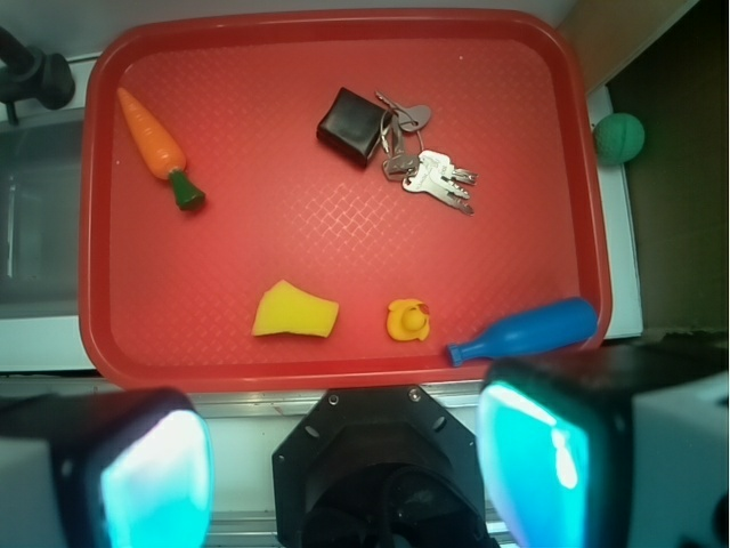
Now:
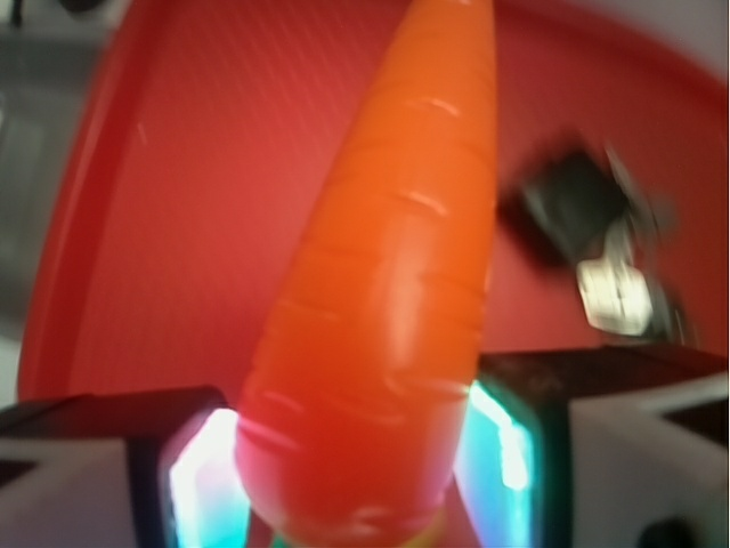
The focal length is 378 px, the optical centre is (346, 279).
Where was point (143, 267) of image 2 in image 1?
[133, 235]
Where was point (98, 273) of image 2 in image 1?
[107, 246]
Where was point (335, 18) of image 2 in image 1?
[204, 69]
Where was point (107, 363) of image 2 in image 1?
[125, 297]
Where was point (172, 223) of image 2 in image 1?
[143, 205]
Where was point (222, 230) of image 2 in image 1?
[173, 200]
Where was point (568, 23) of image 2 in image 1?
[336, 29]
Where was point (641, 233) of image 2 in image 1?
[411, 130]
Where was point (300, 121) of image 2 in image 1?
[200, 129]
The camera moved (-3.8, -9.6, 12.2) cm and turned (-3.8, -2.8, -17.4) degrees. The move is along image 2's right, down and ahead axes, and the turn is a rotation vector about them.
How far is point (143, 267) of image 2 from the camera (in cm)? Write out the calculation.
Match in image 1: (133, 235)
Lens distortion: small
With the camera's turn undone = (133, 235) rotated by (3.8, 2.8, 17.4) degrees = (180, 152)
Parallax in y = 152 - 267 = -115 px
Pixels from centre = 152 - 279 = -127 px
Depth = (focal length * move down - pixels from centre * move ahead) / parallax = (378 * (-9.6) - (-127) * 12.2) / (-115) = (-3628.8 - (-1549.4)) / (-115) = -2079.4 / (-115) = 18.1 cm
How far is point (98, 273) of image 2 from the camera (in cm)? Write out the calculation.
Match in image 1: (107, 246)
Lens distortion: too large to triangulate
Depth ~ 17.4 cm
